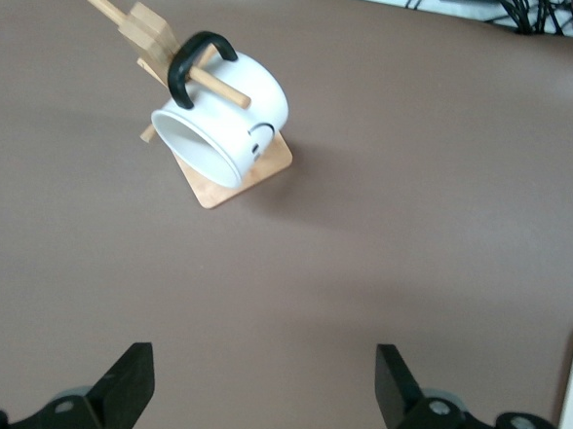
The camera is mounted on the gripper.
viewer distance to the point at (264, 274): 586 mm
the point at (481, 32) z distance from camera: 598 mm
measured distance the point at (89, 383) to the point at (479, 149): 715 mm
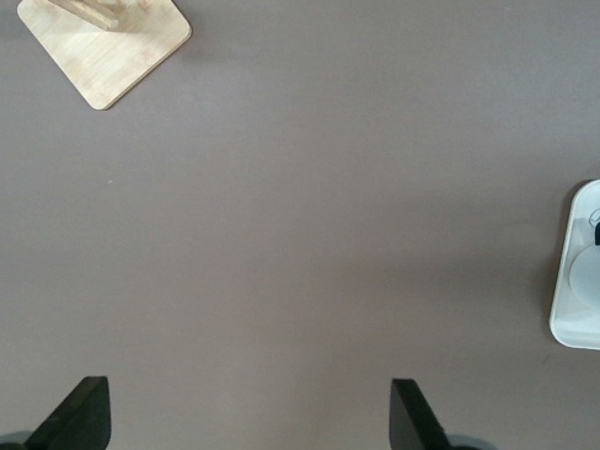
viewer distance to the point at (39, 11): 571 mm
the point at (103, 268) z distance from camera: 634 mm
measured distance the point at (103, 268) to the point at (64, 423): 556 mm
